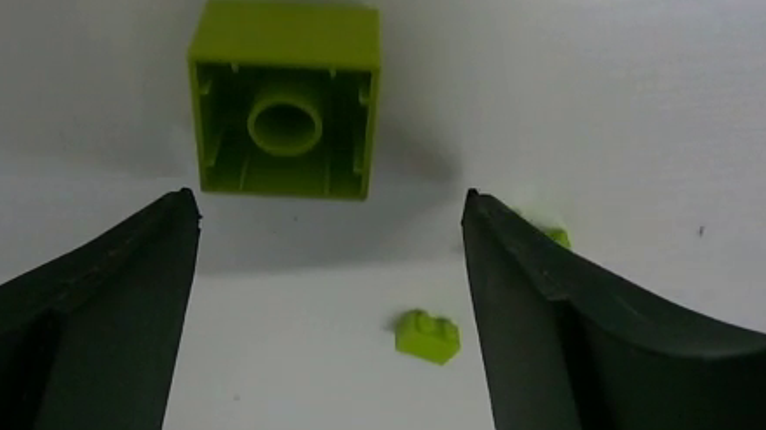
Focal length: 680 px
Grasp planning: width of the lego at (284, 73)?
Answer:
About 31 millimetres.
Tell me the distance from the viewpoint to the lego at (284, 73).
Answer:
About 121 millimetres.
